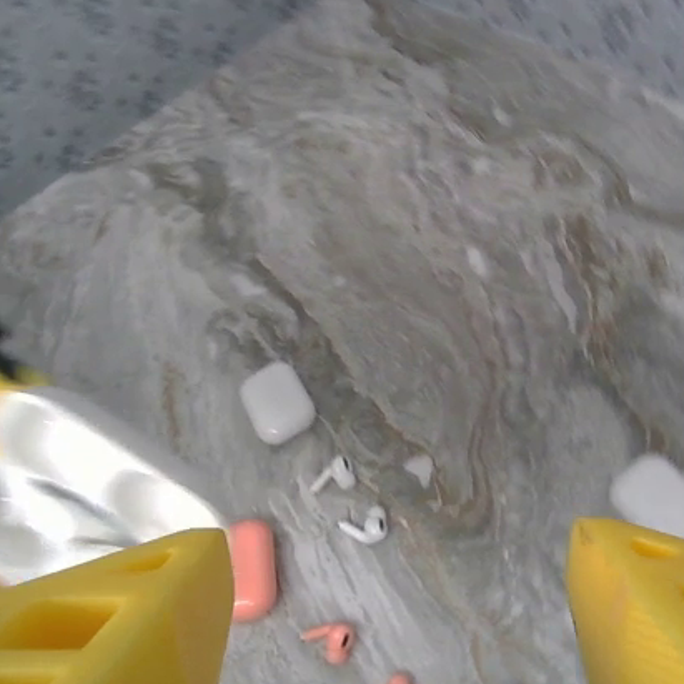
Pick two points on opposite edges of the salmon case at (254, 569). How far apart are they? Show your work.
Actual size ≈ 5.7 cm
Opposite edges: (252, 519), (257, 617)
Apparent size = √((257 − 252)² + (617 − 519)²) = 98 px
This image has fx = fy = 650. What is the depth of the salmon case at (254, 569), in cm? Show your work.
Depth = focal length × actual size ÷ apparent size = 650 × 5.7 ÷ 98 = 37.8 cm
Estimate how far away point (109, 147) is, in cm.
71.6
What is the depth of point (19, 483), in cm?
14.7
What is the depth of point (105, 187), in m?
0.675
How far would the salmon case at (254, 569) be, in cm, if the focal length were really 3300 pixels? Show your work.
Depth = focal length × actual size ÷ apparent size = 3300 × 5.7 ÷ 98 = 191.9 cm
